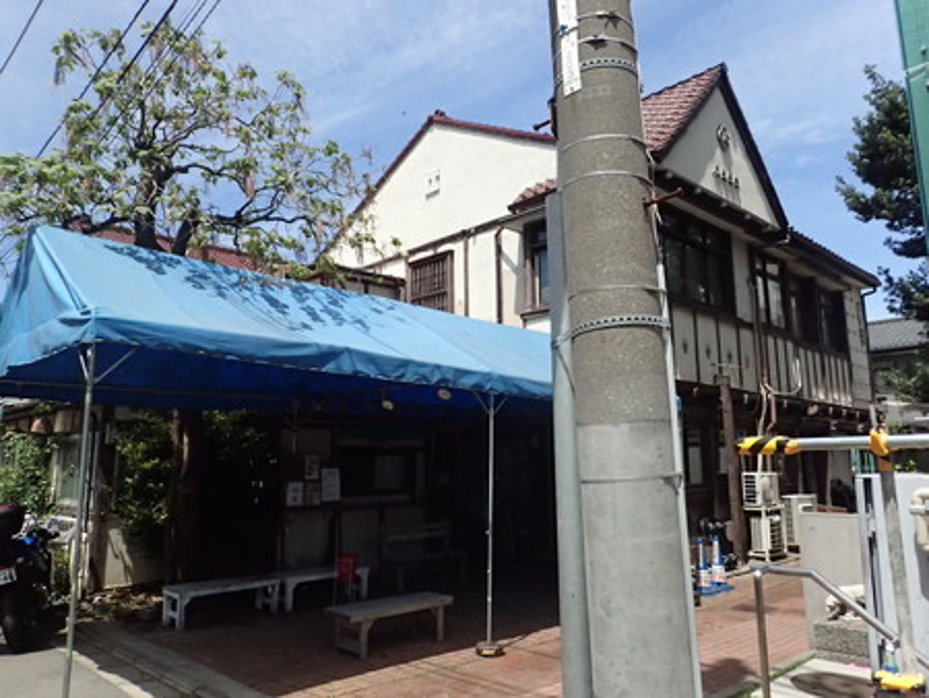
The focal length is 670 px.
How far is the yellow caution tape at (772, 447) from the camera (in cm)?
403.3
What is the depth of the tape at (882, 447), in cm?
360.0
